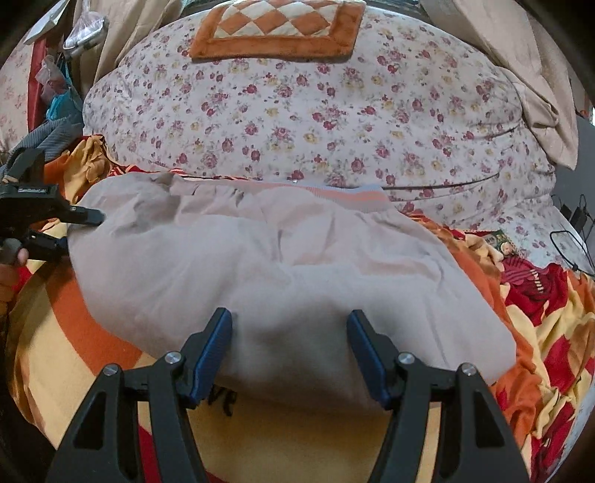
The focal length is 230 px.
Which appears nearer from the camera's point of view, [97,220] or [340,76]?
[97,220]

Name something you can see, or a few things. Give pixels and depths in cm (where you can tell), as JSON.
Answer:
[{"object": "floral quilt", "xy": [316, 111], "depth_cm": 39.4}, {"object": "pale grey-beige garment", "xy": [282, 268]}, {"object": "orange checked cushion", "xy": [275, 29]}]

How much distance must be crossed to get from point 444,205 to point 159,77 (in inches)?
30.92

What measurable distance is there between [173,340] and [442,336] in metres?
0.16

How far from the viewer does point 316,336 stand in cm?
11.6

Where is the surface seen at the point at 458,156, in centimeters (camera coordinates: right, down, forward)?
(36.8, -21.0, 35.3)

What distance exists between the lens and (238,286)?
5.31 inches

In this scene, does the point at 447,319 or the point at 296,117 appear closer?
the point at 447,319

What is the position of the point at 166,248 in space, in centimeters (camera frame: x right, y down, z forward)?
(-9.1, -0.4, 15.5)

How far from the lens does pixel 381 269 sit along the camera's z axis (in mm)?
171

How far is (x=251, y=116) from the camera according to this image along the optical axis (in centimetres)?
40.7

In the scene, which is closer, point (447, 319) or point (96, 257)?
point (447, 319)

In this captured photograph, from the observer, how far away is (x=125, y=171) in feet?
1.48

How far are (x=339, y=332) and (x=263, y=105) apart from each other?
46.2 centimetres

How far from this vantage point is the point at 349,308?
12.8 cm

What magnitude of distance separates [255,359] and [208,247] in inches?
3.38

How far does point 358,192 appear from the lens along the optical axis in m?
0.30

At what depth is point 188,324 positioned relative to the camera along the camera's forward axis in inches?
4.56
